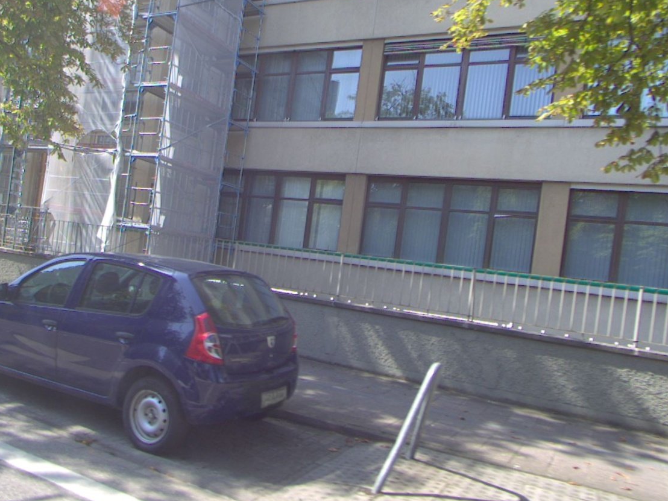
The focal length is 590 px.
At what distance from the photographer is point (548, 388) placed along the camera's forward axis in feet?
26.1

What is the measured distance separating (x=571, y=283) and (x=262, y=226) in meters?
10.1

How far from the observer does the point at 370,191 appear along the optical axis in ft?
63.7

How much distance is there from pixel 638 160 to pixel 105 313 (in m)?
6.15

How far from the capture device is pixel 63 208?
18329mm

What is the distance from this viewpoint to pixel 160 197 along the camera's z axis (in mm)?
19151

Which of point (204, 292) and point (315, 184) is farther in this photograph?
point (315, 184)

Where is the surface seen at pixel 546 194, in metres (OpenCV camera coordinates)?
(5.71, -1.45, 16.94)

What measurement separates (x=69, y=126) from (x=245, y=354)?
904 centimetres

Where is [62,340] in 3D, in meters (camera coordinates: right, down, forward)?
(-2.41, 0.77, 5.03)

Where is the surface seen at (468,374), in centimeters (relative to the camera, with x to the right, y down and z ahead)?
(182, 164, 838)

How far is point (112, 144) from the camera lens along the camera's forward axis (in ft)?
64.5

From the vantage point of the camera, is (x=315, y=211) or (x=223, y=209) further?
(x=223, y=209)

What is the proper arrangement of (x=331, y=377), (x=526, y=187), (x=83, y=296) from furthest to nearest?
(x=526, y=187) > (x=331, y=377) > (x=83, y=296)

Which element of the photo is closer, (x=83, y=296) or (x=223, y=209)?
(x=83, y=296)

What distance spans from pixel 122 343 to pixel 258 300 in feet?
4.24

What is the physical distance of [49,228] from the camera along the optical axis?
67.8ft

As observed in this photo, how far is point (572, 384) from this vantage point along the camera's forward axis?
25.8 feet

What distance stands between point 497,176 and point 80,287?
14.2 metres

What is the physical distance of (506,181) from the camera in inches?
691

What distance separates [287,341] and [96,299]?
2421mm

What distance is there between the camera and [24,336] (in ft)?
17.4

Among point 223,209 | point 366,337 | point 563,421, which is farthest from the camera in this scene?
point 223,209
